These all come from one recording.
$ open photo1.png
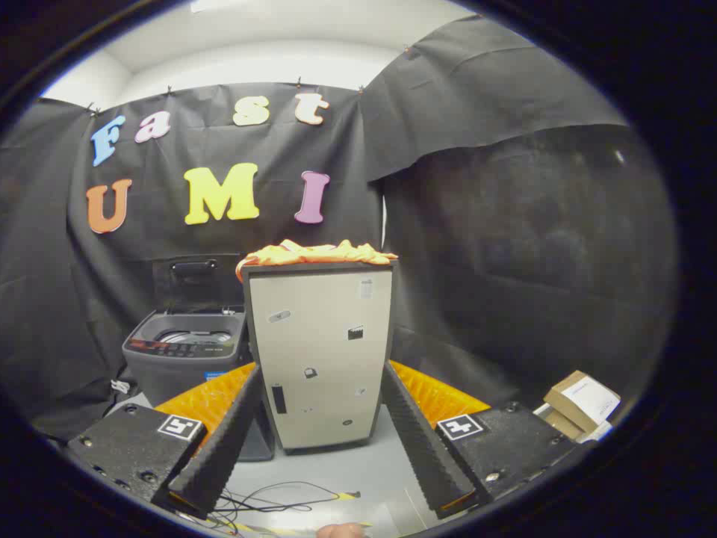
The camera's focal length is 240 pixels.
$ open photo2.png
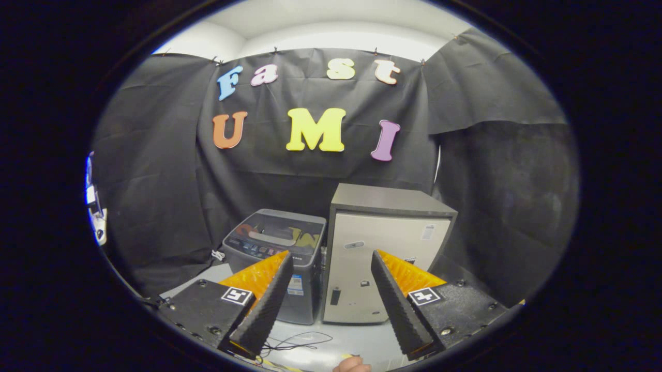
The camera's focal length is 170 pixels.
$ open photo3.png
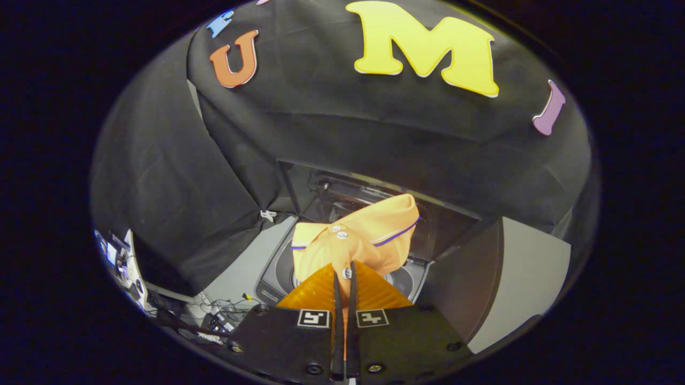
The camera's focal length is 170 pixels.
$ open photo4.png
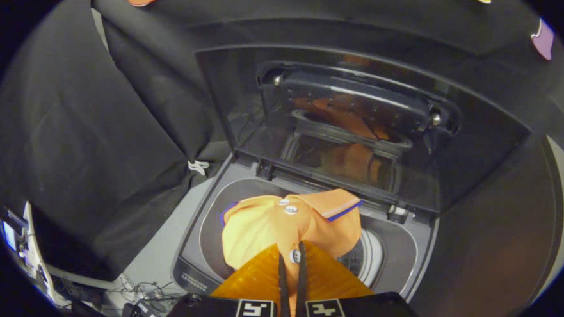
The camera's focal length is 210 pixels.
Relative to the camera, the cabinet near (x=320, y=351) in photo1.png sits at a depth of 59cm.
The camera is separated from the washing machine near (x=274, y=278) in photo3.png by 34cm.
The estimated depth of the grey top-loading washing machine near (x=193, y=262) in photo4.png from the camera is 26cm.
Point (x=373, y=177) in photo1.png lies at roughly 110cm from the camera.
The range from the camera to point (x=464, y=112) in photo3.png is 32cm.
